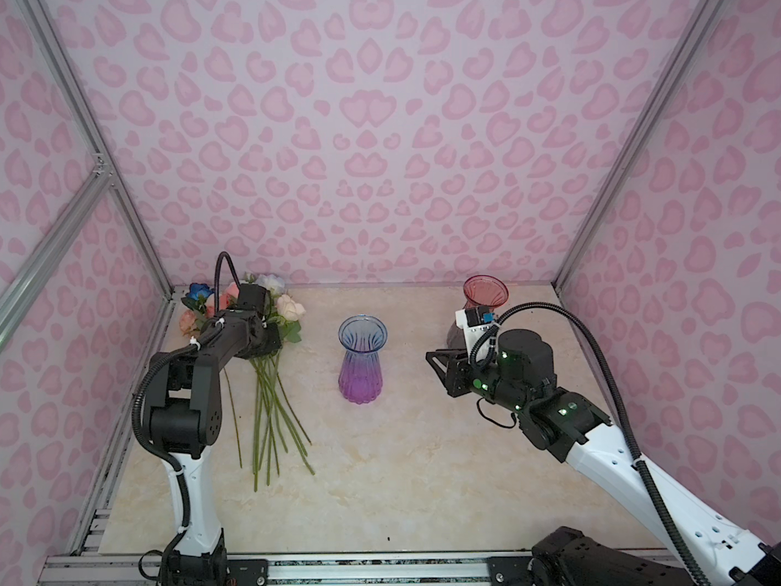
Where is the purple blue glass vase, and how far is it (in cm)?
(362, 337), 89.5 cm
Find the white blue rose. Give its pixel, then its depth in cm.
(279, 281), 114.4 cm
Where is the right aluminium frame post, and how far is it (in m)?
(637, 155), 0.924 m
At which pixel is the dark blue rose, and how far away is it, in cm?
(197, 291), 108.9 cm
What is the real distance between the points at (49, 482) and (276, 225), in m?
0.757
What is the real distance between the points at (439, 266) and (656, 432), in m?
0.655
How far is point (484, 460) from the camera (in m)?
0.897
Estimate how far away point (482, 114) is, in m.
0.896
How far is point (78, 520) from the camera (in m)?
0.870
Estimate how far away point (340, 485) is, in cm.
86.7
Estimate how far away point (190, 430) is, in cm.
55.7
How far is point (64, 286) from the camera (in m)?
0.847
